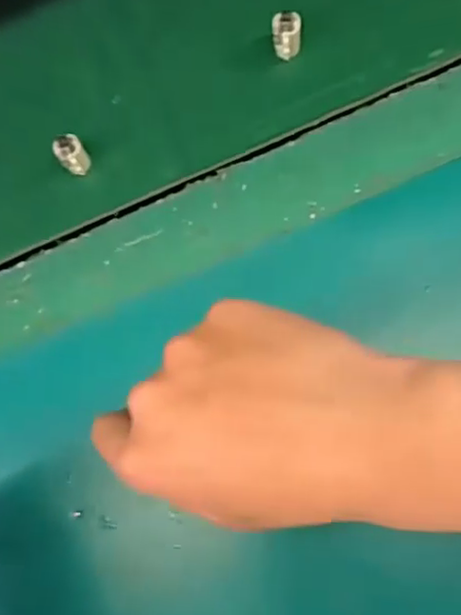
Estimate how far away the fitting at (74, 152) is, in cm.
34.9
